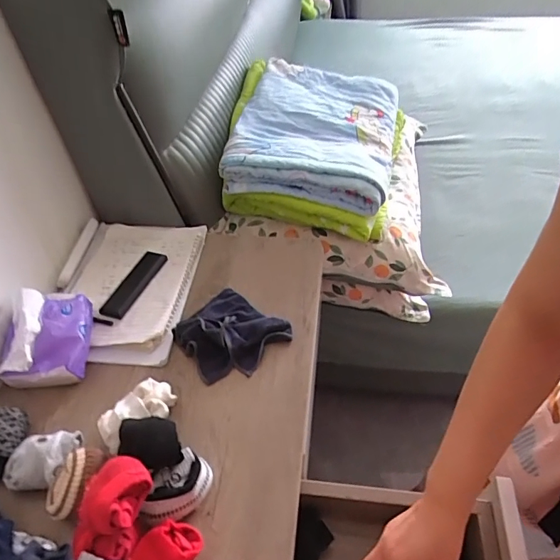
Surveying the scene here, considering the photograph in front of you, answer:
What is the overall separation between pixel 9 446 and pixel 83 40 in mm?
524

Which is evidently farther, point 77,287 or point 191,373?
point 77,287

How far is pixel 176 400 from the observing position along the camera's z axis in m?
0.591

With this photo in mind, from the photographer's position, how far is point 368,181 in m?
0.767

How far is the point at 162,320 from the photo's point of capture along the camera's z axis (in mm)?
664

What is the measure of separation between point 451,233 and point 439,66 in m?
0.823

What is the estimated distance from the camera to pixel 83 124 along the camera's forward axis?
71.6 centimetres

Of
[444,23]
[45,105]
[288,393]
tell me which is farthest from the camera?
[444,23]

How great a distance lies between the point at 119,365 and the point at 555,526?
1.938ft

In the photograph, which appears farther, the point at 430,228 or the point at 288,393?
the point at 430,228

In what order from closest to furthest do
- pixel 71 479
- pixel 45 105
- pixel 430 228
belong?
1. pixel 71 479
2. pixel 45 105
3. pixel 430 228

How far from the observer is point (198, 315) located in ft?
2.170

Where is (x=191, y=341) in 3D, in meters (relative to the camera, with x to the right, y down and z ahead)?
(-0.123, 0.086, 0.621)

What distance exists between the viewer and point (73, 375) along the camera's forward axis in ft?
1.957

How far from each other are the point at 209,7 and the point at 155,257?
561 millimetres

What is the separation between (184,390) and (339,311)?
0.442 meters

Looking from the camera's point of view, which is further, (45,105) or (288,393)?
(45,105)

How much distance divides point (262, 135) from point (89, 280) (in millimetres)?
399

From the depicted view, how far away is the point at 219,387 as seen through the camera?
0.604 m

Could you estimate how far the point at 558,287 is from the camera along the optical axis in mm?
402

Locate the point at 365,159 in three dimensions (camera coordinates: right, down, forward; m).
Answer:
(0.157, -0.222, 0.825)

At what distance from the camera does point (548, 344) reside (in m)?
0.416

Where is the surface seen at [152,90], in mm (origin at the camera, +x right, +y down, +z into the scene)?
(-294, -439, 1038)
